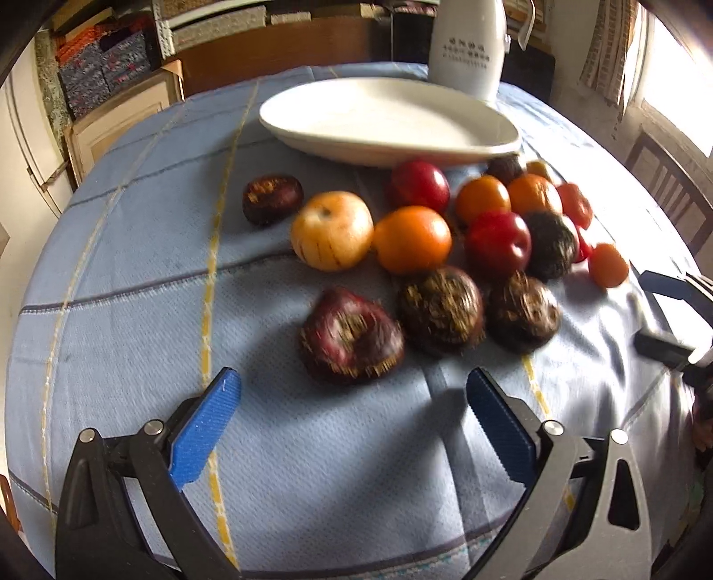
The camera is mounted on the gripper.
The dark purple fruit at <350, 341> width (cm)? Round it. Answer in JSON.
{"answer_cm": 4}

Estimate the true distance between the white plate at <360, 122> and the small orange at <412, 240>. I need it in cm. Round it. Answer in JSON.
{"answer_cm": 20}

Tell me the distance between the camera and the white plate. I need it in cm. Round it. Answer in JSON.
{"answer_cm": 25}

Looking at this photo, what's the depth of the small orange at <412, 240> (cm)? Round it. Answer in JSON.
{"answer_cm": 13}

